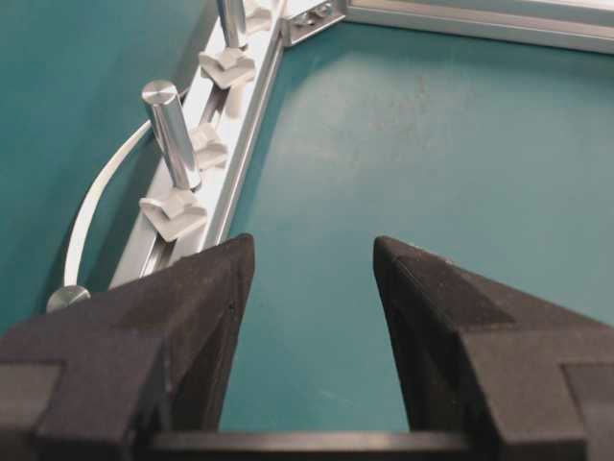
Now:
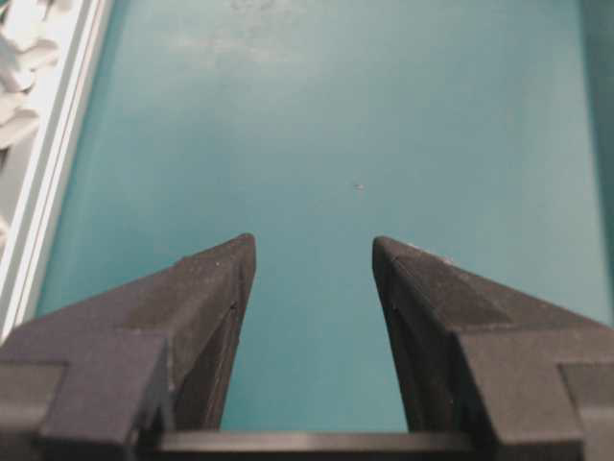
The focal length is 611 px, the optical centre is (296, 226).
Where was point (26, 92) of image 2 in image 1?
[193, 191]
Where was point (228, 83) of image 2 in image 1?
[370, 196]
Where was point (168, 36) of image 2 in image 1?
[314, 147]
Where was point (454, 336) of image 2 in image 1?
on the gripper
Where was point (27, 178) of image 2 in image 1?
hidden
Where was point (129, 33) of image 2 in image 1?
[278, 141]
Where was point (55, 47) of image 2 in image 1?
[223, 151]
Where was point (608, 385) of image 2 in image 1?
on the gripper
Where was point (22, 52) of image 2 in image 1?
[195, 152]
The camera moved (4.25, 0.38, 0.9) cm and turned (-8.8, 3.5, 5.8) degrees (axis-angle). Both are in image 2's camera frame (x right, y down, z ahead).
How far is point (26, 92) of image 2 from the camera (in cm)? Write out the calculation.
Match in image 1: (193, 191)
Lens distortion: small
Without the rotation = (193, 191) rotated by (8.8, -3.5, -5.8) degrees = (144, 107)
Shift in x = 144 - 26 = 118 px
Pixels from centre = 144 - 296 = -152 px
Depth = (focal length * move right - pixels from centre * move ahead) / shift = (611 * 4.25 - (-152) * 0.9) / 118 = (2596.75 - (-136.8)) / 118 = 2733.55 / 118 = 23.2 cm
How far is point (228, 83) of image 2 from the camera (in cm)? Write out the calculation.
Match in image 1: (370, 196)
Lens distortion: small
Without the rotation = (370, 196) rotated by (8.8, -3.5, -5.8) degrees = (325, 95)
Shift in x = 325 - 228 = 97 px
Pixels from centre = 325 - 296 = 29 px
Depth = (focal length * move right - pixels from centre * move ahead) / shift = (611 * 4.25 - 29 * 0.9) / 97 = (2596.75 - 26.1) / 97 = 2570.65 / 97 = 26.5 cm
